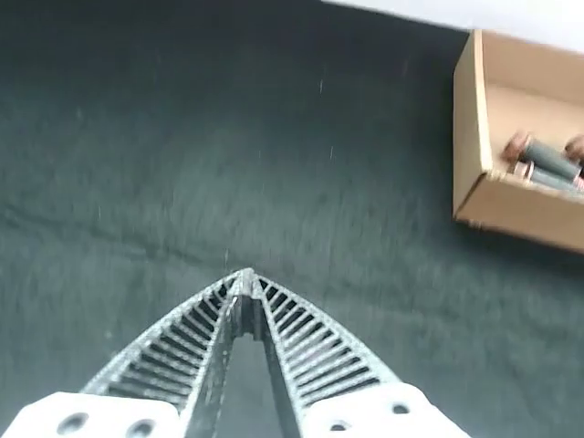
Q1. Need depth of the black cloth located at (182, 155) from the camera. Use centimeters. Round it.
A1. I'd estimate 25 centimeters.

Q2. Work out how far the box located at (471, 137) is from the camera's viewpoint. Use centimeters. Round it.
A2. 24 centimeters, roughly.

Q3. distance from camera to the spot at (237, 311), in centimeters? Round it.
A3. About 12 centimeters.

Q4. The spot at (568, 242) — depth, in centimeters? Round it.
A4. 23 centimeters, roughly.

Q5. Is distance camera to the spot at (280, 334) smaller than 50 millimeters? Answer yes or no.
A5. no

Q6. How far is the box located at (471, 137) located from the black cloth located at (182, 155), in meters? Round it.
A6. It comes to 0.17 meters.

